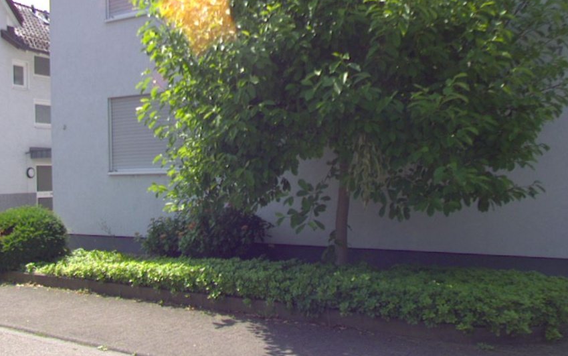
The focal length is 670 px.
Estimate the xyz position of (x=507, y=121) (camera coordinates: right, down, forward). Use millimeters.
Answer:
(2140, -531, 6855)

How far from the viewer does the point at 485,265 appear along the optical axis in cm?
784

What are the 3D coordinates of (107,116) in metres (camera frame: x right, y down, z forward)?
(-3.22, -1.10, 11.88)

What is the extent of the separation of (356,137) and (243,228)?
3145 millimetres

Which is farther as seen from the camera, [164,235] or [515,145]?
[164,235]

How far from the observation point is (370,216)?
9620 millimetres

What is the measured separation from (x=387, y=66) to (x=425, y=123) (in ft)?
2.06

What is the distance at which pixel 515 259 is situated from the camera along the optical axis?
8800 millimetres

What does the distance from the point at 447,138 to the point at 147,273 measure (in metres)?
3.88

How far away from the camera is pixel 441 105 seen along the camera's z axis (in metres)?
5.92

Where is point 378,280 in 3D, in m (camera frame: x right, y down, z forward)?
(0.90, 0.97, 6.72)

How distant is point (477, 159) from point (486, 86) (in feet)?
2.28

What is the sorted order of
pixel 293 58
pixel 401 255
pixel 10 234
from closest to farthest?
pixel 293 58 → pixel 401 255 → pixel 10 234

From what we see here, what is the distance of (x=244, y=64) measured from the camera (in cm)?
638

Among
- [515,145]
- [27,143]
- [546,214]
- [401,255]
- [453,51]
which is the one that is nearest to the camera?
[453,51]

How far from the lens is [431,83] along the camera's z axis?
6640 millimetres

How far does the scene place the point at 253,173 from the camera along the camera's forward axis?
665 cm

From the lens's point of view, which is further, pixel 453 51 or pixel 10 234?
pixel 10 234

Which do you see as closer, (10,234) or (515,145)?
(515,145)

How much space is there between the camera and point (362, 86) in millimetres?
6106

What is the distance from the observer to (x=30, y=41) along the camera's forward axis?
2144 centimetres

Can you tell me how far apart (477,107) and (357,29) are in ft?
4.27

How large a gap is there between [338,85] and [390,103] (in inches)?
18.8
